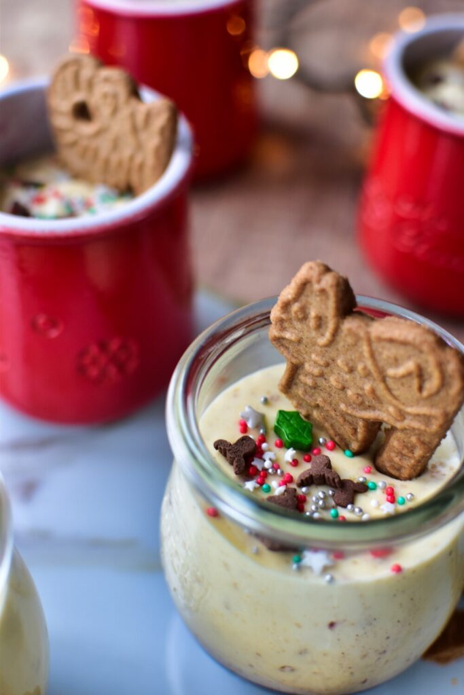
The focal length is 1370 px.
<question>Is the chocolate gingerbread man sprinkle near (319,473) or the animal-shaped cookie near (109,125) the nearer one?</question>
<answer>chocolate gingerbread man sprinkle</answer>
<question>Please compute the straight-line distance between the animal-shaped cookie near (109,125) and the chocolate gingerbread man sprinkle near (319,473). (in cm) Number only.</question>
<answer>14.2</answer>
